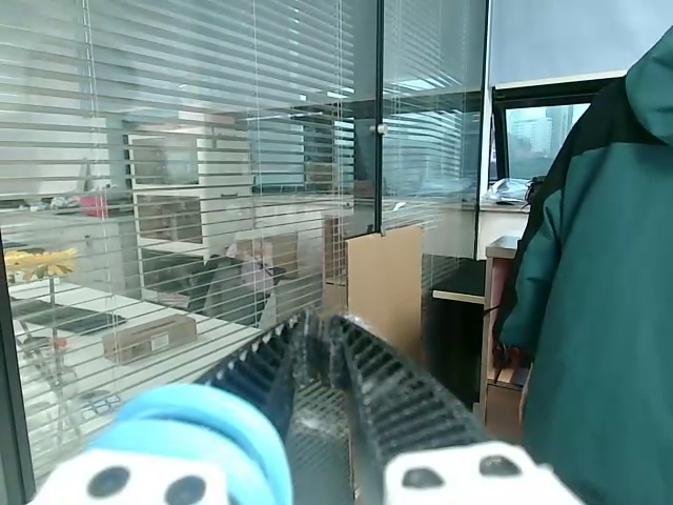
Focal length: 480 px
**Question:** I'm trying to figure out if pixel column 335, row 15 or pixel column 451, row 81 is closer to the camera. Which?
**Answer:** pixel column 335, row 15

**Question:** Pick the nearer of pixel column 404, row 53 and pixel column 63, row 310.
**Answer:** pixel column 63, row 310

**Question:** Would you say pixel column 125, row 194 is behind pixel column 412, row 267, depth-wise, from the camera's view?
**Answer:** no

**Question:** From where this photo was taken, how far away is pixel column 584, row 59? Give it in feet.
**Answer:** ~6.5 ft

